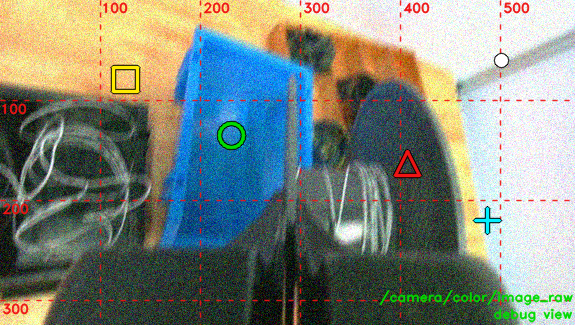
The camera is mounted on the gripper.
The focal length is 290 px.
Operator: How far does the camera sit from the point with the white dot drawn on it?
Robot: Depth: 0.763m.
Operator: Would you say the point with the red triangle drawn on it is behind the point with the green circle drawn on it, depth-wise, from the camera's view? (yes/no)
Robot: No
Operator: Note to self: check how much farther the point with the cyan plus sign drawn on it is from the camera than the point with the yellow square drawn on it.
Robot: 0.410m behind.
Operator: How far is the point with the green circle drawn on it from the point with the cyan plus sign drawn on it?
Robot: Roughly 0.734m.
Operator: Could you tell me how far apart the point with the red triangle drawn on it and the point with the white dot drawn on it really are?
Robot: Around 0.829m, point to point.
